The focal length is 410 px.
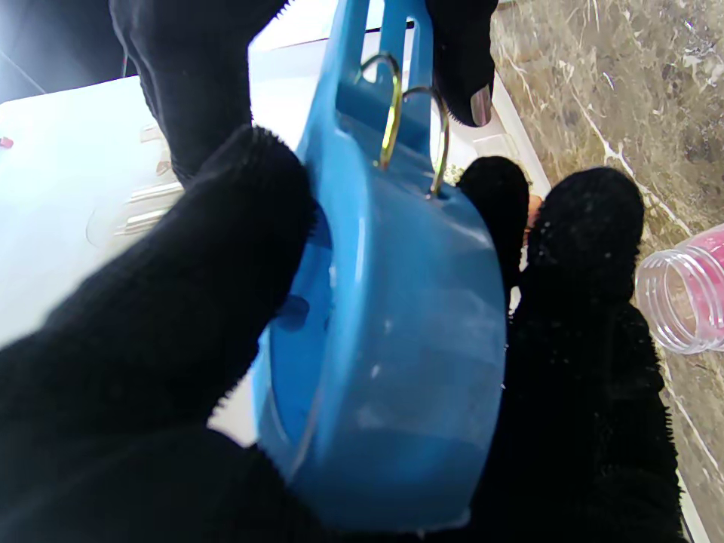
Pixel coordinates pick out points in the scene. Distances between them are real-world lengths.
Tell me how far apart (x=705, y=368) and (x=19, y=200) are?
1215 mm

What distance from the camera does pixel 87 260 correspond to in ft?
2.655

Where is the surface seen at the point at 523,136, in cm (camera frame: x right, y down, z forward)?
(26.3, -21.9, 65.3)

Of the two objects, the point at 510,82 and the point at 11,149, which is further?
the point at 11,149

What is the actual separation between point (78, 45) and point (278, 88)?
2615mm

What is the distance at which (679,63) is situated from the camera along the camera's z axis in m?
0.295

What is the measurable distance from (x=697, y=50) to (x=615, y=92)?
0.359 feet

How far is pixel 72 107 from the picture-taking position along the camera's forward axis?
1.079 m

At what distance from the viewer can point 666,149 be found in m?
0.329

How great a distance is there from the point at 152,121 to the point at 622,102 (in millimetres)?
956

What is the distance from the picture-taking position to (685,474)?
0.396 metres

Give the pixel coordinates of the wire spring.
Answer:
(394,113)

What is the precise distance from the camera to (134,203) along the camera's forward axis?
33.80 inches

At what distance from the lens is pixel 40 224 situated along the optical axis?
0.888m

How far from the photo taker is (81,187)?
918mm

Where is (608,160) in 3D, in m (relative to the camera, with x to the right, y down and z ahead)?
(0.266, -0.120, 0.423)

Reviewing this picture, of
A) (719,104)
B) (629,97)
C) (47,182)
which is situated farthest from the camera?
(47,182)

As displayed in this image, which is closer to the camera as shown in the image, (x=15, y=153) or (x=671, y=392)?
(x=671, y=392)
